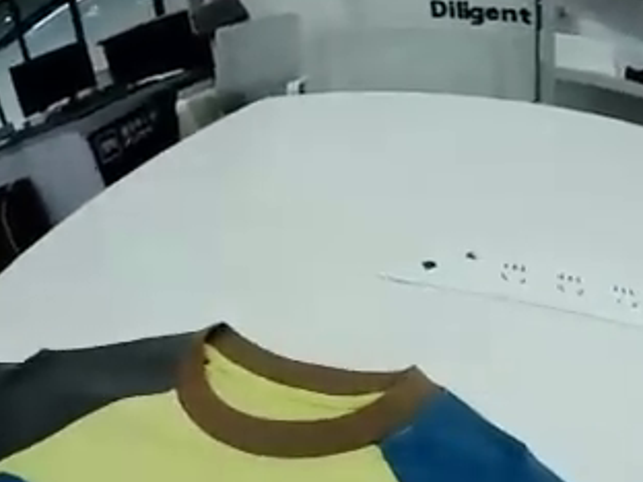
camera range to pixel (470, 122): 62.1 cm
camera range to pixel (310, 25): 217.2 cm
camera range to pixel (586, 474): 14.9 cm
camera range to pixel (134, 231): 43.5 cm
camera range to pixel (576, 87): 181.9 cm
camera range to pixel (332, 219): 38.3 cm
